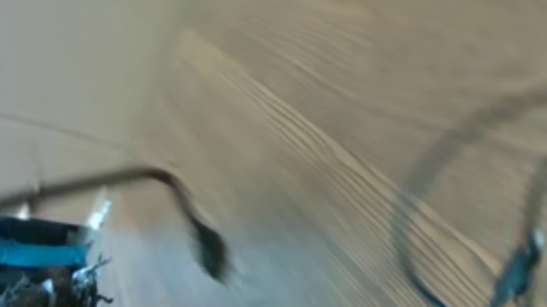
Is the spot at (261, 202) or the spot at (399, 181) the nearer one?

The spot at (399, 181).

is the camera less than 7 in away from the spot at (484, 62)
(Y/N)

N.

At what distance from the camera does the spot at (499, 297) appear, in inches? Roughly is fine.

13 in.

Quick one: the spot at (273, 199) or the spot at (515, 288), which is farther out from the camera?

The spot at (273, 199).

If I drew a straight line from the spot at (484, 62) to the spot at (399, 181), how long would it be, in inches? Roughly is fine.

4 in.

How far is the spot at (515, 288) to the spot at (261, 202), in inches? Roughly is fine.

12 in.

